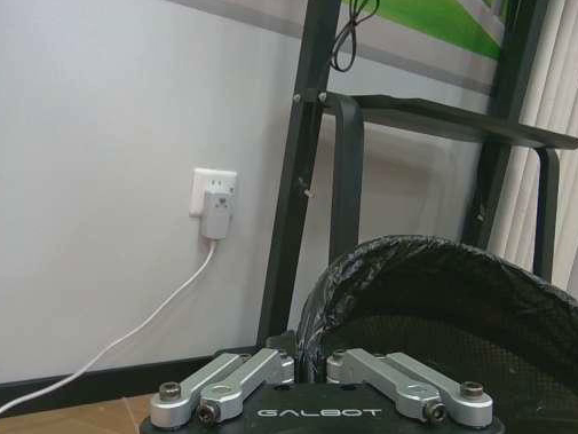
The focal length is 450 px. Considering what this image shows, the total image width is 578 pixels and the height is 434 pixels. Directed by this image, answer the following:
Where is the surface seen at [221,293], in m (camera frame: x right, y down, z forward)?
(-0.133, 0.151, 0.879)

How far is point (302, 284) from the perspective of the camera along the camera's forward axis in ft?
3.233

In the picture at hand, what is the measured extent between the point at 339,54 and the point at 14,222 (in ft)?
2.135

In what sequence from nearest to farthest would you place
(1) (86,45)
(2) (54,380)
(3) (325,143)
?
(1) (86,45), (2) (54,380), (3) (325,143)

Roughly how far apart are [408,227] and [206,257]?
20.77 inches

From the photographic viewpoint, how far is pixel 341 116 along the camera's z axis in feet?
2.138

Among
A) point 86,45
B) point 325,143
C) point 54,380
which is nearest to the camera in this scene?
point 86,45

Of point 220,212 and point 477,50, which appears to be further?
point 477,50

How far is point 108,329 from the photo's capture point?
771 mm

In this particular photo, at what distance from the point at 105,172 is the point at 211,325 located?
0.357 metres

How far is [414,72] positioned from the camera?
3.352 ft

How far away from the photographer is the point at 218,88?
0.788m

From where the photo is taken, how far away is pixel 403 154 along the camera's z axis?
106.0 centimetres

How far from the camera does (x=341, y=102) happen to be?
65.7 centimetres

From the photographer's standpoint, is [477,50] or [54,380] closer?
[54,380]

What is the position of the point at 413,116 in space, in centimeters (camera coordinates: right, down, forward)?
(18.5, -15.0, 68.5)

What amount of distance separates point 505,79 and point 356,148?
572 mm

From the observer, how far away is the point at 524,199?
3.626 feet

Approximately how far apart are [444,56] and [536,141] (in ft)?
1.151

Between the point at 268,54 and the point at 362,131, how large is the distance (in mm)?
273

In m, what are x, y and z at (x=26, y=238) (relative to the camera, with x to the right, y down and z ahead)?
(-0.399, 0.033, 0.677)

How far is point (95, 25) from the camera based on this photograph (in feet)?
2.193

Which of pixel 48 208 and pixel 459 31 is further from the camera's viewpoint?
pixel 459 31
